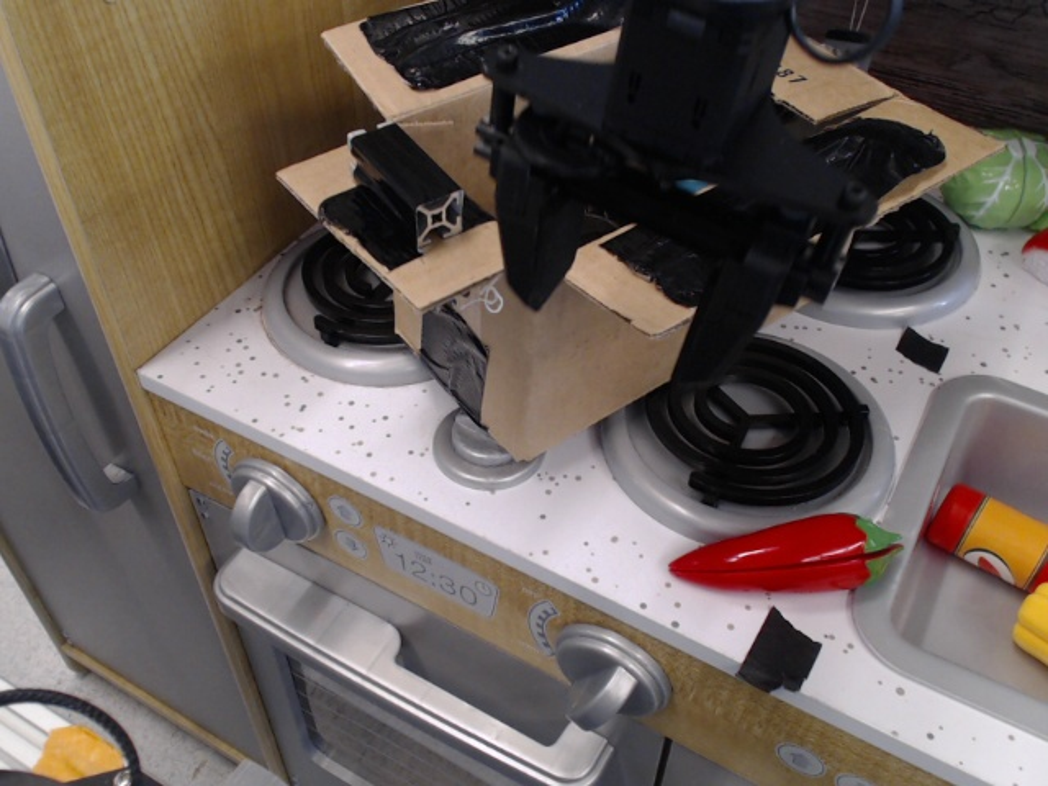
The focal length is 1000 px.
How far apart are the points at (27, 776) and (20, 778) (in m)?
0.002
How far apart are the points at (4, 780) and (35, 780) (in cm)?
0.8
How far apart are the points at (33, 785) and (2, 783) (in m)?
0.008
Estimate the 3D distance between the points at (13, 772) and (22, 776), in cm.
0.3
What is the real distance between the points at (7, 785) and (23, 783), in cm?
0.4
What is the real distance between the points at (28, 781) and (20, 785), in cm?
0.2
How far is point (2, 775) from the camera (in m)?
0.263
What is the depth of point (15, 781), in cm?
26.2
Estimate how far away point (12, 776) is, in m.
0.263
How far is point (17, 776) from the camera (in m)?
0.263
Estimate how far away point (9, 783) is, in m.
0.261
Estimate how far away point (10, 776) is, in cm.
26.3
